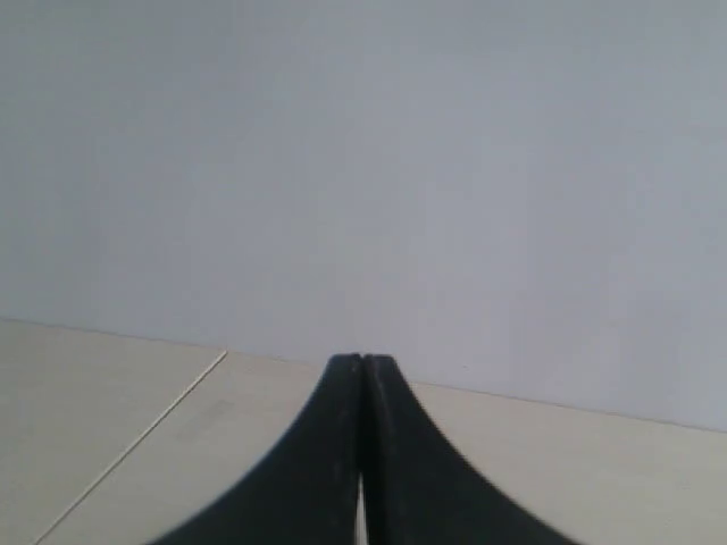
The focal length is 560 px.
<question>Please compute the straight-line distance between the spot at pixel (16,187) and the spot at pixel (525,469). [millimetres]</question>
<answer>685 millimetres</answer>
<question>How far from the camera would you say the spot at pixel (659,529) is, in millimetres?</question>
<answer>518 millimetres</answer>
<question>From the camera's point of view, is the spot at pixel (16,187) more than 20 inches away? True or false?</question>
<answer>True</answer>
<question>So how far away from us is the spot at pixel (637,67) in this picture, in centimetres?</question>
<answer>51.4 centimetres</answer>
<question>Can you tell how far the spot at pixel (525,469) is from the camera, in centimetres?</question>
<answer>58.0 centimetres</answer>
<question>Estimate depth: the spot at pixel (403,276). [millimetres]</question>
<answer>643 millimetres</answer>
